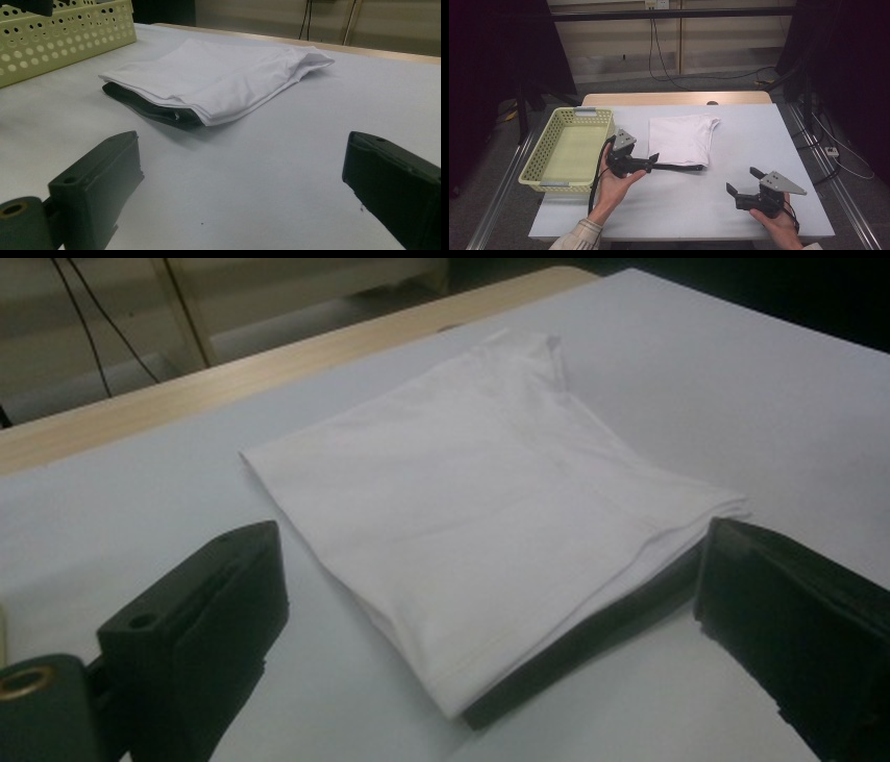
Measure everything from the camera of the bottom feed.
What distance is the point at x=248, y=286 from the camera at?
129.2 centimetres
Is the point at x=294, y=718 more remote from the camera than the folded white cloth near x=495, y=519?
no
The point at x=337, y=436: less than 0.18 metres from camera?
no
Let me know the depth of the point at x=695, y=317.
44.3 centimetres
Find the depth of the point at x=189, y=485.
27.3 centimetres
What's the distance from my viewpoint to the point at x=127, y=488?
27.2 centimetres
